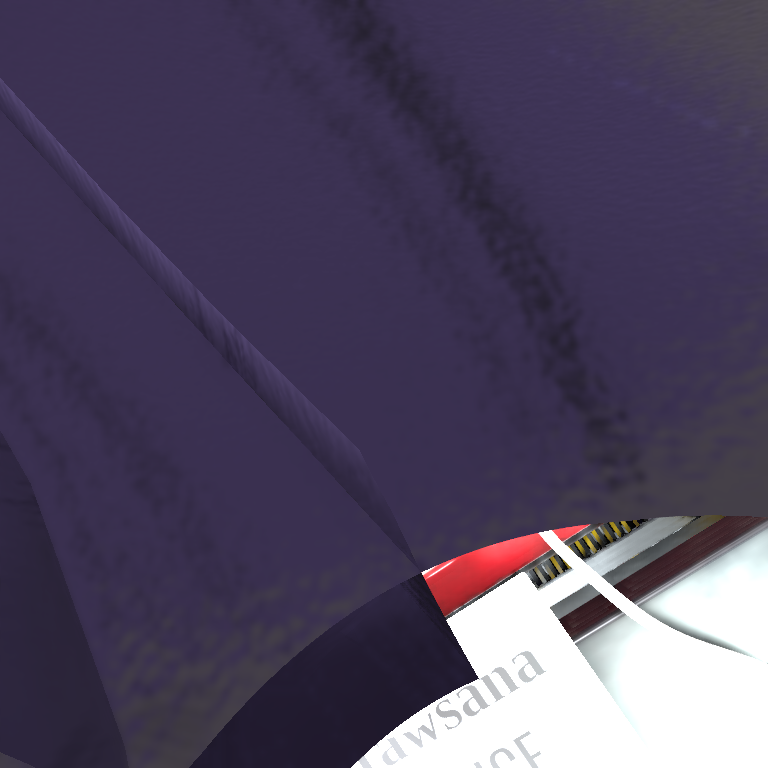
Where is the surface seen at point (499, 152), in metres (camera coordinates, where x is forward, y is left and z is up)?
(0.036, -0.007, 0.014)

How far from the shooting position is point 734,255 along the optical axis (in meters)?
0.03

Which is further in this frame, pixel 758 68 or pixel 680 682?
pixel 680 682

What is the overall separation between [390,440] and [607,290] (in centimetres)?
1.2

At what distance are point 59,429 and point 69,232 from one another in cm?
1.3

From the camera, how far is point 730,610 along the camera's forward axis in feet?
0.55

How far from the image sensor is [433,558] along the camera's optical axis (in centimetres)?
1.9

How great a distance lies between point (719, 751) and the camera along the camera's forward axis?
0.557 ft

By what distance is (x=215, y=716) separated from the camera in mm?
17

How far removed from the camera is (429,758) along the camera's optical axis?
173 mm

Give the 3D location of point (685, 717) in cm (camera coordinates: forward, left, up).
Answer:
(17.1, -8.6, -9.5)

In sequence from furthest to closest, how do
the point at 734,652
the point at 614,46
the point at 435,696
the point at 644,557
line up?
the point at 644,557, the point at 734,652, the point at 614,46, the point at 435,696

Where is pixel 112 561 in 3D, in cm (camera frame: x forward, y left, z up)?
(2.2, 1.0, -0.7)

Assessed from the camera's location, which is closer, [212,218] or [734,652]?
[212,218]

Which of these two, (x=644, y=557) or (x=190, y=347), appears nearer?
(x=190, y=347)

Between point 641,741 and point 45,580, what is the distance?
0.20 meters

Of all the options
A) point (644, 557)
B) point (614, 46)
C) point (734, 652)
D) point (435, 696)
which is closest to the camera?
point (435, 696)

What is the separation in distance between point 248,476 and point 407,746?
0.18 metres

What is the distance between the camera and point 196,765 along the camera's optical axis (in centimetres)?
1.8

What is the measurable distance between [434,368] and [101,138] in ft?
0.09

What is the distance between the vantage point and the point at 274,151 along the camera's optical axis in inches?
1.49

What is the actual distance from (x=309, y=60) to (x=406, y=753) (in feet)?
0.61

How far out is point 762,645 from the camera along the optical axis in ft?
0.55
